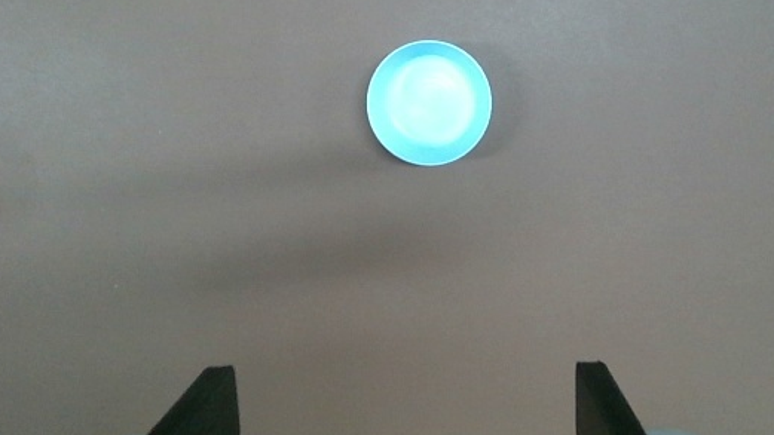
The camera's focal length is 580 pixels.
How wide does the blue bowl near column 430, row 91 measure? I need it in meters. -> 0.123 m.
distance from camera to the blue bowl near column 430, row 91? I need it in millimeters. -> 587 mm.
